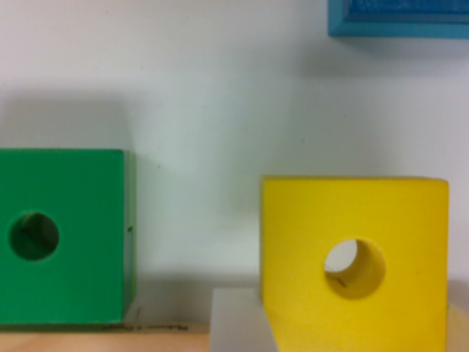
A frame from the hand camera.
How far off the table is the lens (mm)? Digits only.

181

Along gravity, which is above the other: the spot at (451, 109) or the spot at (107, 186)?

spot at (107, 186)

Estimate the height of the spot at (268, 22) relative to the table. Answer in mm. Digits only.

0

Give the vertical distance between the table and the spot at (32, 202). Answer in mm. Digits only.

28

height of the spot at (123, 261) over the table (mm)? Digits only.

27

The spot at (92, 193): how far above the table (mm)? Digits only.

28

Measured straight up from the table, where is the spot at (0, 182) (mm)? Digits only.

28

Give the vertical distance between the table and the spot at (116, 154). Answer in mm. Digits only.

28

